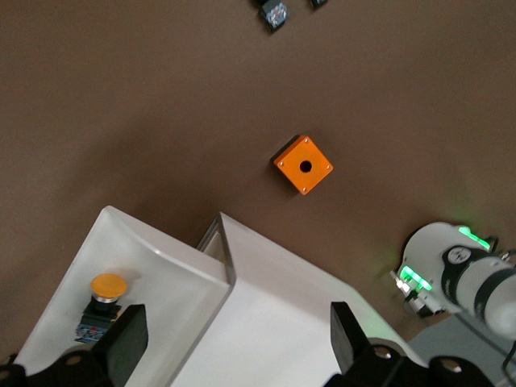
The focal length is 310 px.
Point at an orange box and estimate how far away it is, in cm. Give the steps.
Location: (301, 161)
Opposite edges: (287, 145), (320, 182)
Size in the image = sqrt((320 - 287)**2 + (182 - 145)**2) = 50 px
Real size ~ 8.8 cm
Depth = focal length * real size / size in the image = 310 * 8.8 / 50 = 54.6 cm
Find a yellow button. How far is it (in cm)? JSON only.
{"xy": [108, 286], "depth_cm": 35.4}
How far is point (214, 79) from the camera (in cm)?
54.4
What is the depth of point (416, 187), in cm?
66.4
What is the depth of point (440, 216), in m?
0.69
